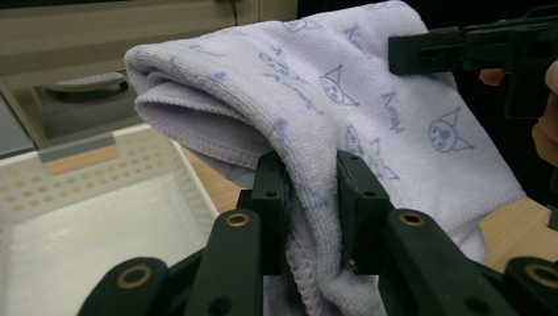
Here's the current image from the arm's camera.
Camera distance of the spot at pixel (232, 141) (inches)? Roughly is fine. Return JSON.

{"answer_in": 4}

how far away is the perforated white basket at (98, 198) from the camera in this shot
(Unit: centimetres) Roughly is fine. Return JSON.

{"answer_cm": 38}

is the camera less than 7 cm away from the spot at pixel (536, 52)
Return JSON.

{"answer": false}

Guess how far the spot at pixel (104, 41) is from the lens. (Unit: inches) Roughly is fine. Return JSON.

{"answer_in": 47}

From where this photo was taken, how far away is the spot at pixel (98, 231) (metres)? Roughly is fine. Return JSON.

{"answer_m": 0.34}

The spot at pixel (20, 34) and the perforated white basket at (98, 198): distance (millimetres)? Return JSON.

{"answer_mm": 1080}

